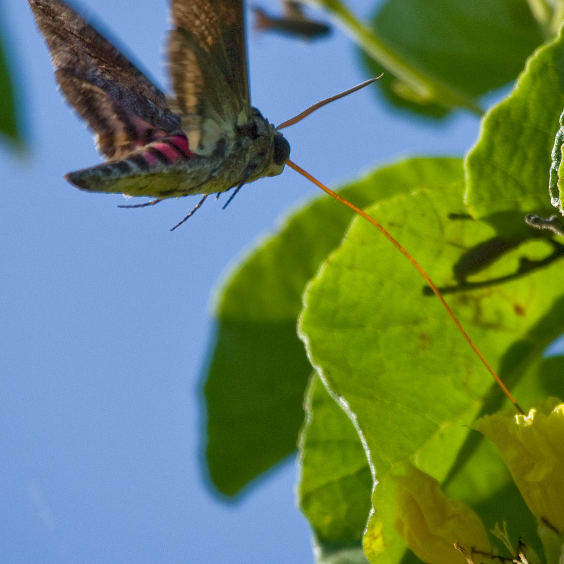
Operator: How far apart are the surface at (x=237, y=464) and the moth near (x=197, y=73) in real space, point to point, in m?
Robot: 0.195 m.
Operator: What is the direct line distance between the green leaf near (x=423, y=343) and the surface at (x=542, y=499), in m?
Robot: 0.042 m.
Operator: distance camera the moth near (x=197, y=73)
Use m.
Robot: 0.268 m.
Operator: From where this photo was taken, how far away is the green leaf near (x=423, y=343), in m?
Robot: 0.346 m.
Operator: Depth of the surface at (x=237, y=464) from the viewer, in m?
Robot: 0.443 m.
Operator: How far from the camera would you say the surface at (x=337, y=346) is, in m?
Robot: 0.342 m.
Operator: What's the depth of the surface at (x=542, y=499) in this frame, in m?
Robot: 0.325 m.
